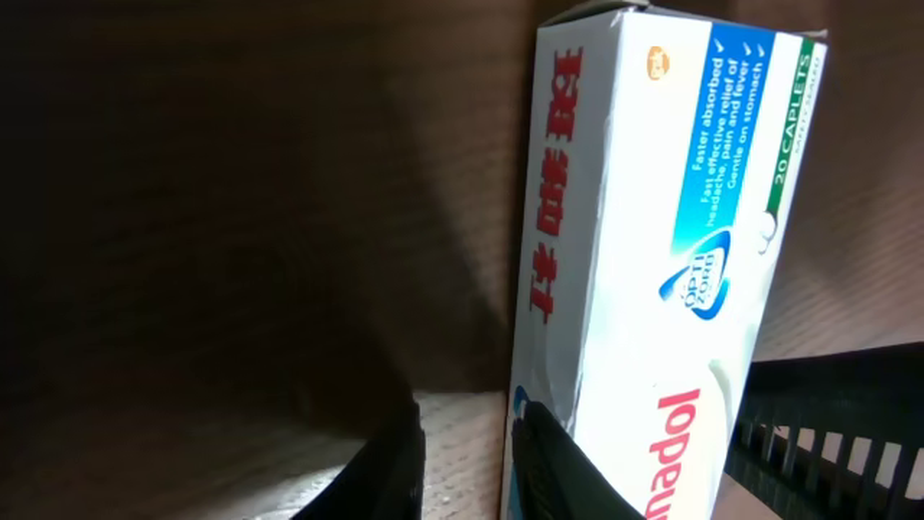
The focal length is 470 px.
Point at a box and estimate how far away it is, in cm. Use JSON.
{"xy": [674, 93], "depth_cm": 7.3}
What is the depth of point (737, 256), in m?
0.09
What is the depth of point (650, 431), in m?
0.09
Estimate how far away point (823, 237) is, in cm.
16.1
